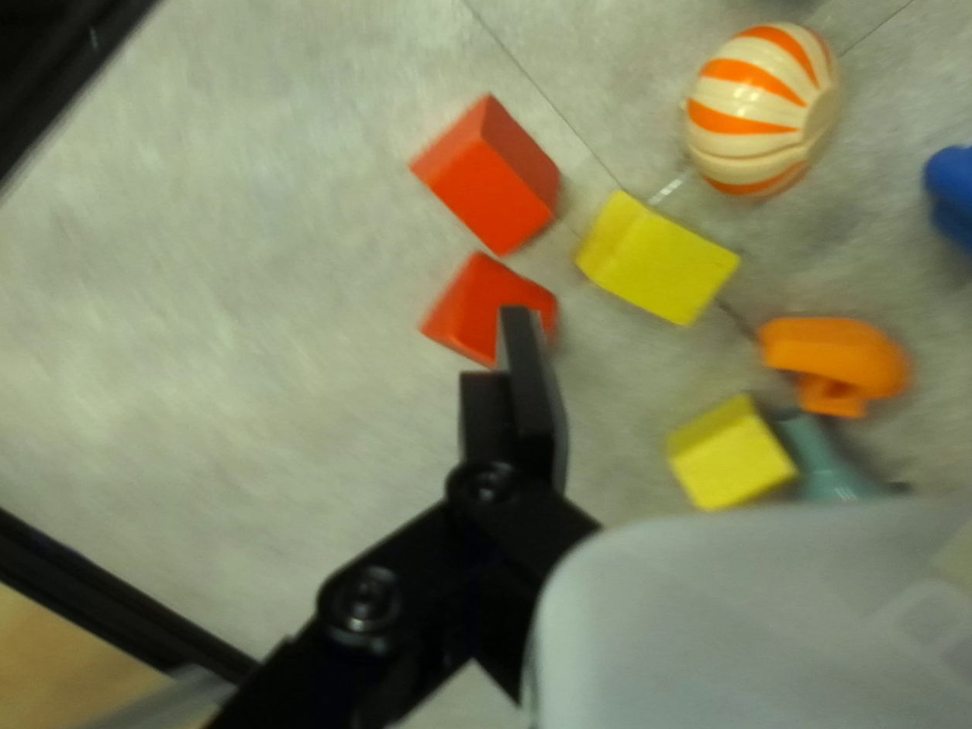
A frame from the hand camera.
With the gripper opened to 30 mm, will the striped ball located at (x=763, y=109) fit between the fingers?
No.
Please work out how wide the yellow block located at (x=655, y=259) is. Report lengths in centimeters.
The physical width of the yellow block located at (x=655, y=259) comes out to 3.2 cm.
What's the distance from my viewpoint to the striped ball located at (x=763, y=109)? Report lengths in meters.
The z-distance from the camera to the striped ball located at (x=763, y=109) is 0.250 m.
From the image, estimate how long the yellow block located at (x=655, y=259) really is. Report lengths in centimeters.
The span of the yellow block located at (x=655, y=259) along its longest direction is 5.0 cm.
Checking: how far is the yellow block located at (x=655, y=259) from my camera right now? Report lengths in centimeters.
The distance between the lens and the yellow block located at (x=655, y=259) is 28.9 cm.
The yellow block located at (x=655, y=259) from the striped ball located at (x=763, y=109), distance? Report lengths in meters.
A straight line from the yellow block located at (x=655, y=259) to the striped ball located at (x=763, y=109) would be 0.062 m long.
